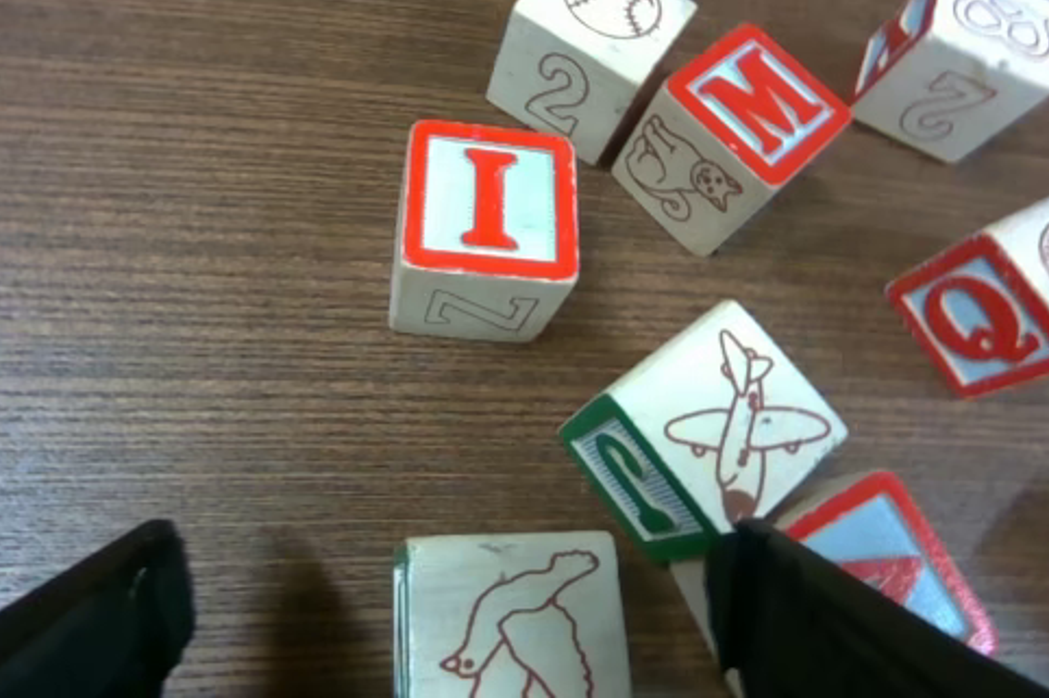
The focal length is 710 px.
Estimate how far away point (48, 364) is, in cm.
13.3
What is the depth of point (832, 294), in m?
0.164
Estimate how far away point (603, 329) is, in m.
0.152
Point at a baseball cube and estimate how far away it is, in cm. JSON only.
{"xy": [965, 55], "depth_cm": 15.7}
